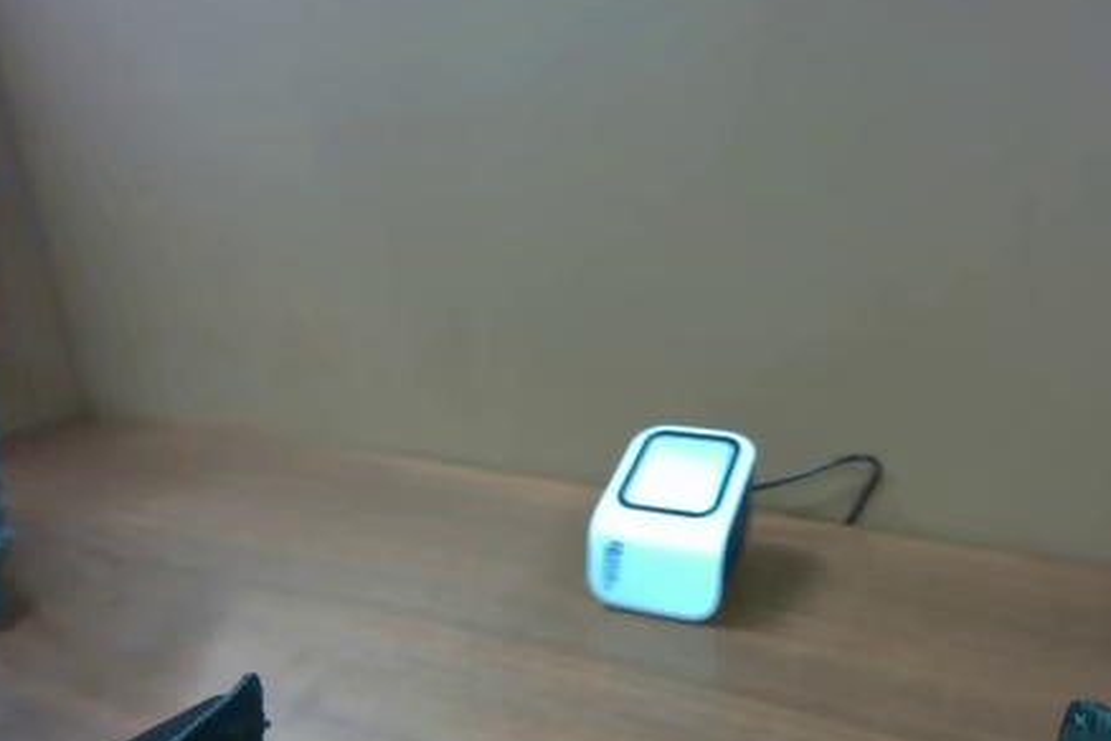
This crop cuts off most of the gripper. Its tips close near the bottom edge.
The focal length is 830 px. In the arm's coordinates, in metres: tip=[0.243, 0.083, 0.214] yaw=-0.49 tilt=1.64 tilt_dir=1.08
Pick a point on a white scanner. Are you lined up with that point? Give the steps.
White scanner: pixel (673, 506)
Spot straight below the gripper: below the image
Error right in the image ≈ 0.008 m
Error up in the image ≈ 0.404 m
Image right, in the arm's axes = (cos(yaw), sin(yaw)) = (cos(-0.49), sin(-0.49)) = (0.882, -0.471)
Image up, in the arm's axes = (-sin(yaw), cos(yaw)) = (0.471, 0.882)
Move = error right * image right + error up * image up = 0.008 * (0.882, -0.471) + 0.404 * (0.471, 0.882) = (0.197, 0.353) m
Goal = tip + move = (0.243, 0.083) + (0.197, 0.353) = (0.440, 0.436) m
Length of the move = sqrt(0.197^2 + 0.353^2) = 0.404 m
Lined up (within 0.02 m)? 0.404 >= 0.02, so no
